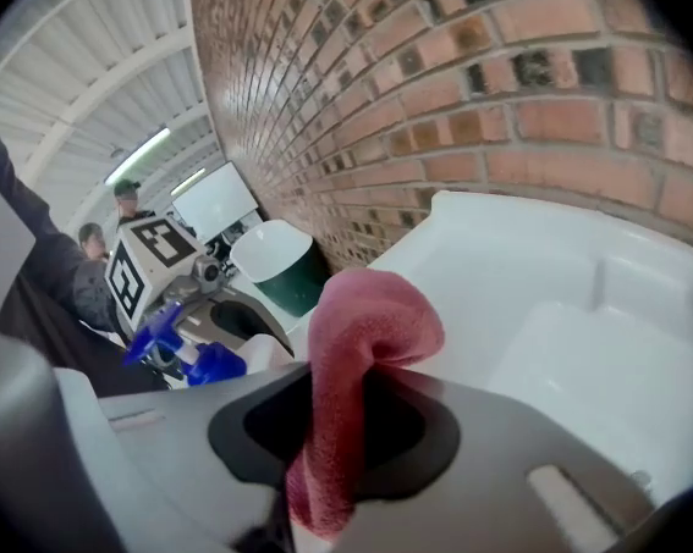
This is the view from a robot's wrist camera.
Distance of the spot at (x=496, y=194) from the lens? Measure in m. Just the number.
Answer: 0.23
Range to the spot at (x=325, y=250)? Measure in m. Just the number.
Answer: 1.31
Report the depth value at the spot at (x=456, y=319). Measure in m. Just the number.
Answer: 0.20
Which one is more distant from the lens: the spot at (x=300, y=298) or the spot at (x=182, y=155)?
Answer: spot at (x=182, y=155)
